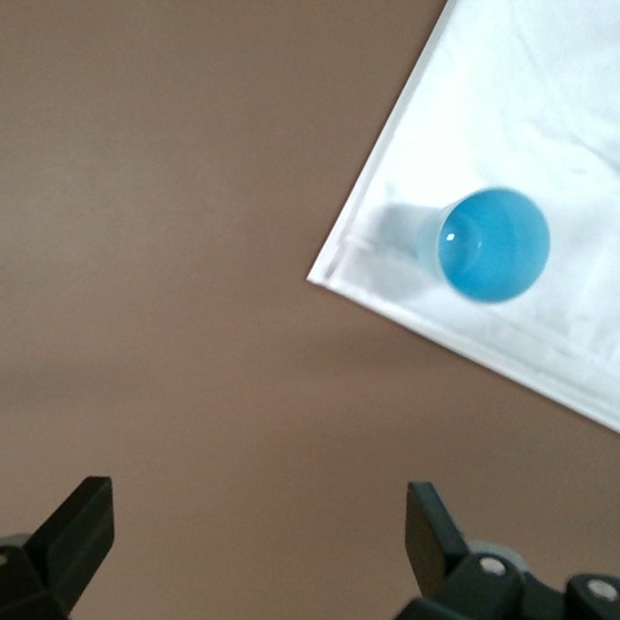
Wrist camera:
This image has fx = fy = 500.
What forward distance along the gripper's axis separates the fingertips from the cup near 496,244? About 227 millimeters.
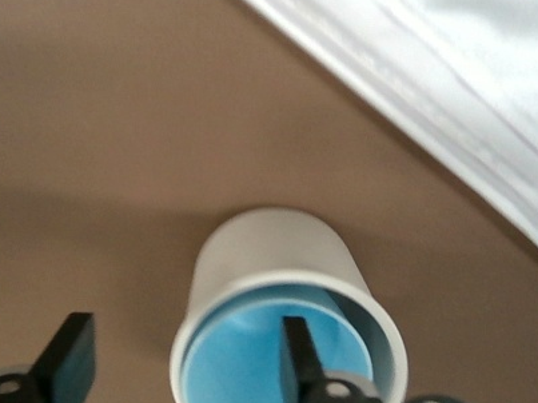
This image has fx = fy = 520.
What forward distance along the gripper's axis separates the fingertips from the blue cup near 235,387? About 71 millimeters.
